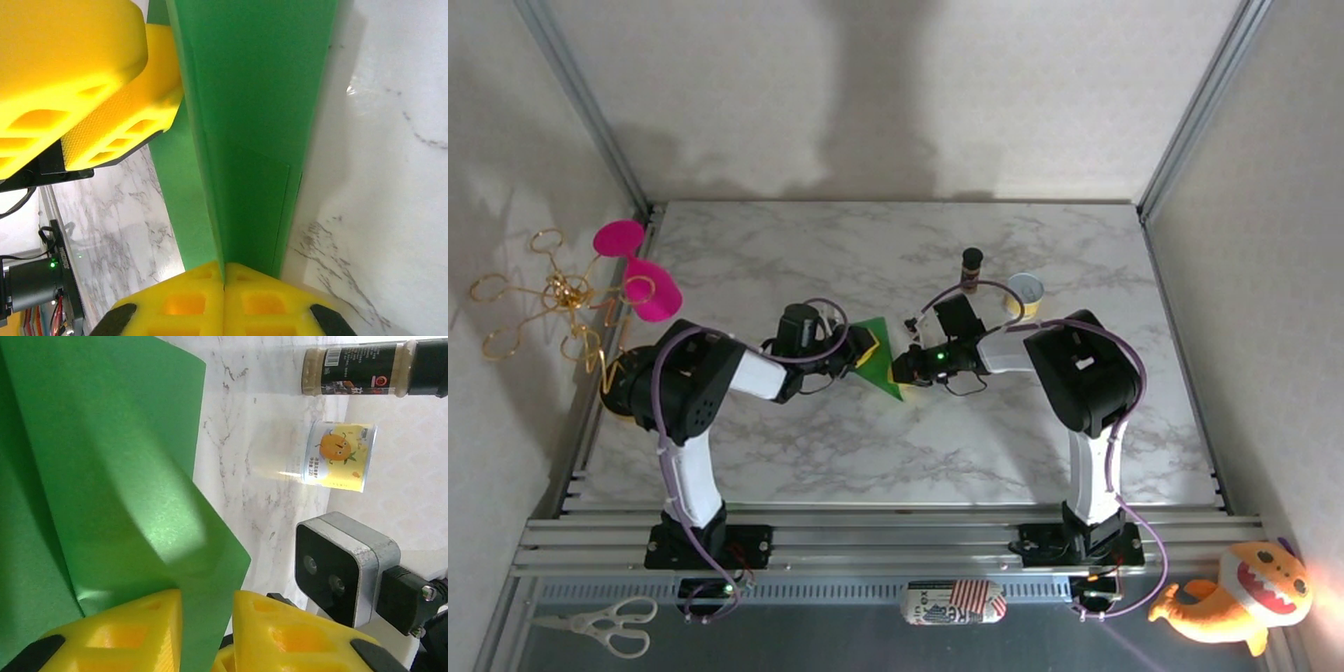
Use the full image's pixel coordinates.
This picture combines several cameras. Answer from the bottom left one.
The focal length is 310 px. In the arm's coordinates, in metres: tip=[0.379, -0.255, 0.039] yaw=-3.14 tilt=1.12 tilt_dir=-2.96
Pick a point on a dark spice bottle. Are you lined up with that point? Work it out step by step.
Dark spice bottle: pixel (379, 367)
Spot straight below the gripper: (191, 600)
Offset right in the picture ≈ 0.213 m
Offset up in the picture ≈ 0.082 m
Picture right, in the arm's axes = (cos(yaw), sin(yaw)) = (cos(-3.14), sin(-3.14)) = (-1.000, -0.002)
Picture up, in the arm's axes = (-sin(yaw), cos(yaw)) = (0.002, -1.000)
Move = offset right × picture right + offset up × picture up = 0.213 × (-1.000, -0.002) + 0.082 × (0.002, -1.000) = (-0.213, -0.082) m
Goal = tip + move = (0.379, -0.255) + (-0.213, -0.082) = (0.166, -0.337) m
Distance to move = √((-0.213)² + (-0.082)²) = 0.228 m
Lined up (within 0.02 m)? 0.228 ≥ 0.02, so no
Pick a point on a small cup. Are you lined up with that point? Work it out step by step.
Small cup: pixel (340, 456)
Spot straight below the gripper: (191, 600)
Offset right in the picture ≈ 0.274 m
Offset up in the picture ≈ 0.004 m
Picture right, in the arm's axes = (cos(yaw), sin(yaw)) = (cos(-3.14), sin(-3.14)) = (-1.000, -0.002)
Picture up, in the arm's axes = (-sin(yaw), cos(yaw)) = (0.002, -1.000)
Move = offset right × picture right + offset up × picture up = 0.274 × (-1.000, -0.002) + 0.004 × (0.002, -1.000) = (-0.274, -0.005) m
Goal = tip + move = (0.379, -0.255) + (-0.274, -0.005) = (0.105, -0.260) m
Distance to move = √((-0.274)² + (-0.005)²) = 0.274 m
Lined up (within 0.02 m)? 0.274 ≥ 0.02, so no
